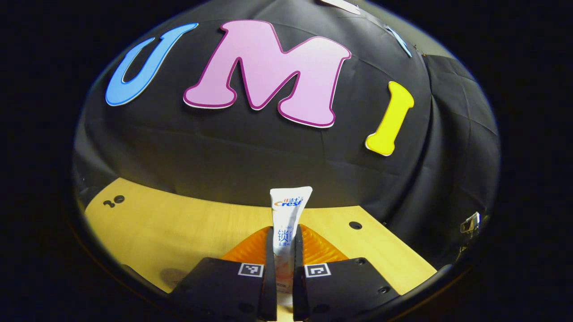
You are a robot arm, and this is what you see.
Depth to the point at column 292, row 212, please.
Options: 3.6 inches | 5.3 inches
5.3 inches
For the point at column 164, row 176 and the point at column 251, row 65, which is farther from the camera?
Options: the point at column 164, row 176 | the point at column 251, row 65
the point at column 164, row 176
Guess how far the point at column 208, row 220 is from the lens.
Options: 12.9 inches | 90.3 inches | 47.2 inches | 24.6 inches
12.9 inches
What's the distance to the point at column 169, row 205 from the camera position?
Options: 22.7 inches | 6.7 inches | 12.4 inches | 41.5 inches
12.4 inches
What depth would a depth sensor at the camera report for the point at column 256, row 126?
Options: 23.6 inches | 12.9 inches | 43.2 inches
12.9 inches
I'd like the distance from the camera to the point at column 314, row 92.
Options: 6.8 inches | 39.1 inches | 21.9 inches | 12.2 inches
12.2 inches
